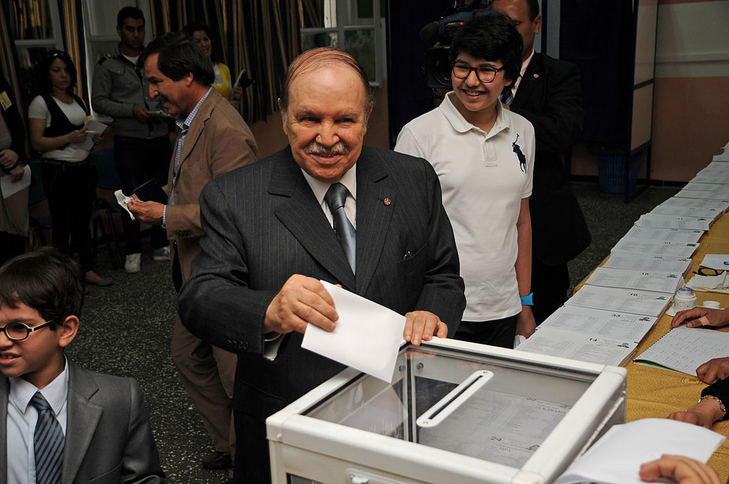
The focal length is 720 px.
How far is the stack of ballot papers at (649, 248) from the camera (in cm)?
294.7
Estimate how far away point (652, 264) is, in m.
2.758
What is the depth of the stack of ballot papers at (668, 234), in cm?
311.9
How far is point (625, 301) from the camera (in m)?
2.400
